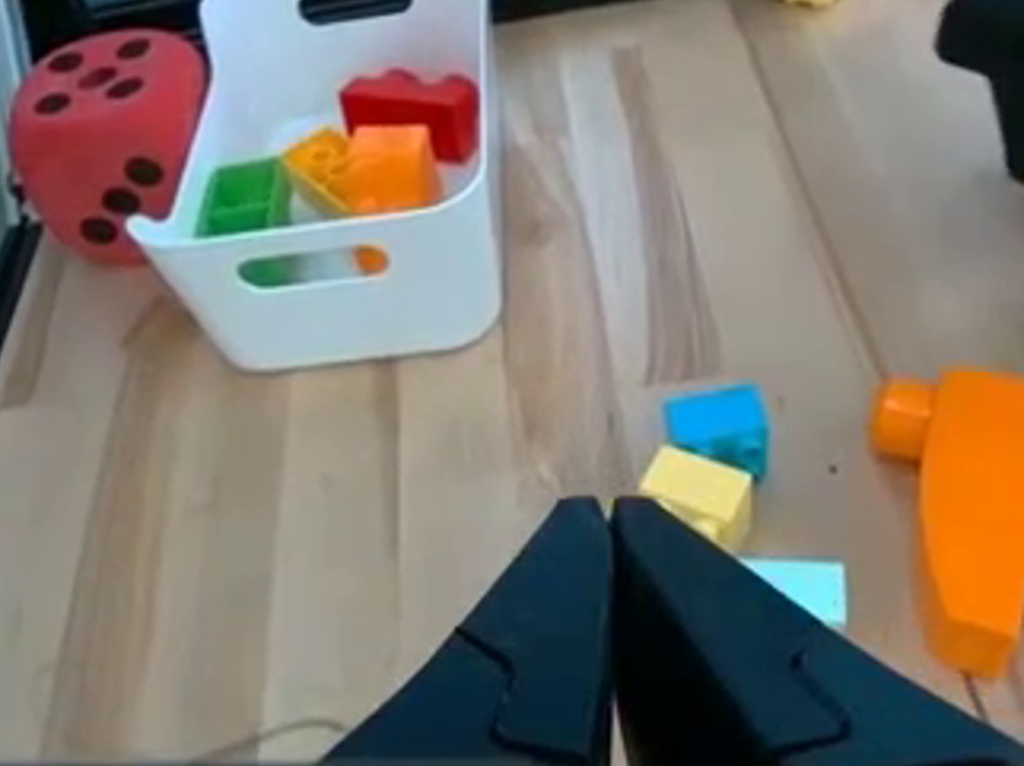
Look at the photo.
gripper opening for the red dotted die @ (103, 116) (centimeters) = 7.6
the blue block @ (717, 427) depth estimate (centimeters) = 34.7
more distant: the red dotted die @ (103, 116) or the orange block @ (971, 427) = red dotted die
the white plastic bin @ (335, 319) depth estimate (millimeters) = 412
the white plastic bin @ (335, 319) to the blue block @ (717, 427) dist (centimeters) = 15.9
